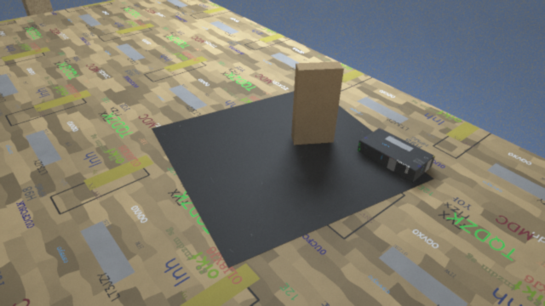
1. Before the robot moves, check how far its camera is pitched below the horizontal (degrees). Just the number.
38
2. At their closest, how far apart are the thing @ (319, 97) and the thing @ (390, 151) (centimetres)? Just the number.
3.5
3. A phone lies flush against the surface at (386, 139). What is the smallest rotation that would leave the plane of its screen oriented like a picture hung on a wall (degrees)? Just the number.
90
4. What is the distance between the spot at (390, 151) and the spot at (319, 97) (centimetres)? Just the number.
11.3
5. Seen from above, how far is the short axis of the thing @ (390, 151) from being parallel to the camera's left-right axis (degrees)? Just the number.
44
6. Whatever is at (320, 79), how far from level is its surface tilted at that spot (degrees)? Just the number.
90
